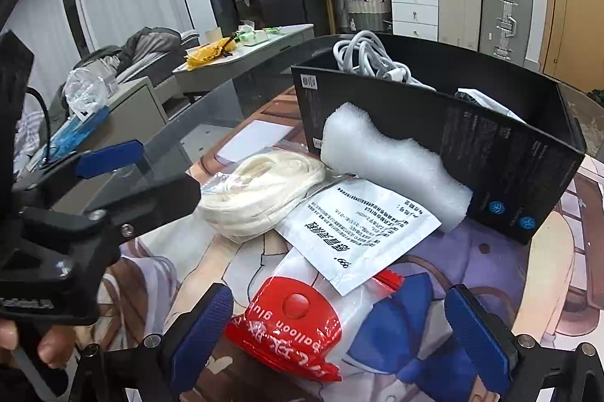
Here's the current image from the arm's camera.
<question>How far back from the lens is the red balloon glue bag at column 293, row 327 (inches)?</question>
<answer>Around 3.7 inches</answer>
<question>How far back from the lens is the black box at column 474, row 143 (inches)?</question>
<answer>Around 4.4 inches</answer>
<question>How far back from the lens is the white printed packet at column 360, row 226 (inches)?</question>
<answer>Around 5.1 inches</answer>
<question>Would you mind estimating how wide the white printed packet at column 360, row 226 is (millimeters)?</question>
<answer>Around 56 millimeters</answer>
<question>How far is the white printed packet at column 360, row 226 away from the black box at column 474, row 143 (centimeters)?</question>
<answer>Around 7.2 centimeters</answer>
